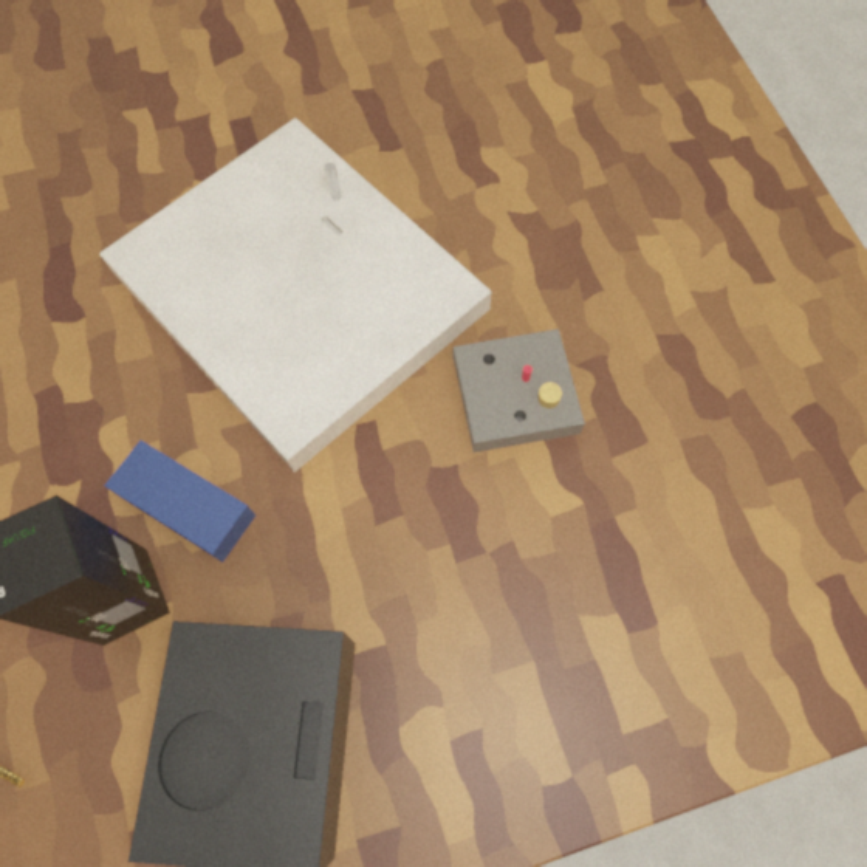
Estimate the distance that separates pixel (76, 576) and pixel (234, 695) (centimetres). 10.1
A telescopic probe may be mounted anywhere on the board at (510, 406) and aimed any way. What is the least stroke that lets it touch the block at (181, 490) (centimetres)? 14.5
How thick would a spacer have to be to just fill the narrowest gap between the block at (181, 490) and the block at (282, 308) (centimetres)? 3.6
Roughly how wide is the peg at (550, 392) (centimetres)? 1.4
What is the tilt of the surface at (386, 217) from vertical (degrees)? 90
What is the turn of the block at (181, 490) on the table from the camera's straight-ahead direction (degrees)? 56
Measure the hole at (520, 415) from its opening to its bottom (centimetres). 1.2
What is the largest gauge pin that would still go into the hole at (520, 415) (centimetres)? 0.8
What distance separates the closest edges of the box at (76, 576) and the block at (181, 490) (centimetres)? 1.8
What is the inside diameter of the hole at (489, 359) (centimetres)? 0.8
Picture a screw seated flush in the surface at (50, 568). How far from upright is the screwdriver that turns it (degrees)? 0
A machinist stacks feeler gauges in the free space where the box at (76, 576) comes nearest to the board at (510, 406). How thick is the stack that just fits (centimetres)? 21.2
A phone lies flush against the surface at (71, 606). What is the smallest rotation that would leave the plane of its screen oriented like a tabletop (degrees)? 90
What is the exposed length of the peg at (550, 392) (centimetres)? 0.9
